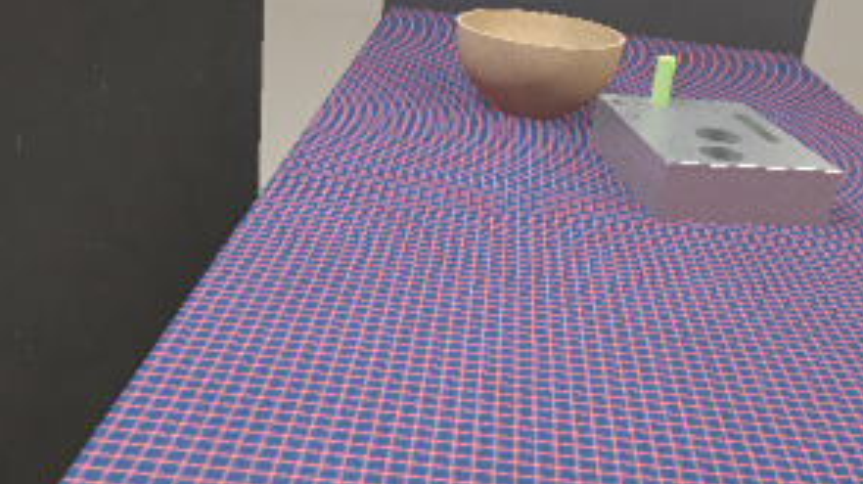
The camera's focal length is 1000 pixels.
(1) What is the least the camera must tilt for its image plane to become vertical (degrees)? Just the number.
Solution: 24
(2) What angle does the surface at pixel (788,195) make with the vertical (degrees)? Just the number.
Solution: 0
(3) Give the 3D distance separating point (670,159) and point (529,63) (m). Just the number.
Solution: 0.21
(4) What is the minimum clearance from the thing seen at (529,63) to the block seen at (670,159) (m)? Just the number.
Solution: 0.03
